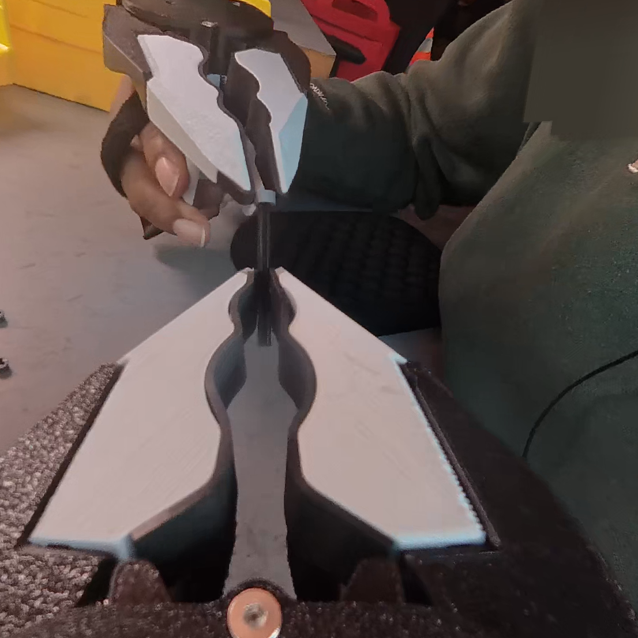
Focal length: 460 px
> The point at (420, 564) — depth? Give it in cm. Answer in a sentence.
Seen from the camera, the point at (420, 564) lies at a depth of 6.3 cm.
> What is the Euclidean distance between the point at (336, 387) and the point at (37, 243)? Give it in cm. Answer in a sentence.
The actual distance between the point at (336, 387) and the point at (37, 243) is close to 25.8 cm.
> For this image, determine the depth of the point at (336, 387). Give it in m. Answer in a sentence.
In camera coordinates, the point at (336, 387) has a depth of 0.091 m.
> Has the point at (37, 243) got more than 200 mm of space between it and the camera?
yes
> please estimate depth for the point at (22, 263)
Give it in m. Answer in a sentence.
The camera is separated from the point at (22, 263) by 0.251 m.
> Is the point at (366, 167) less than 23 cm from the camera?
no
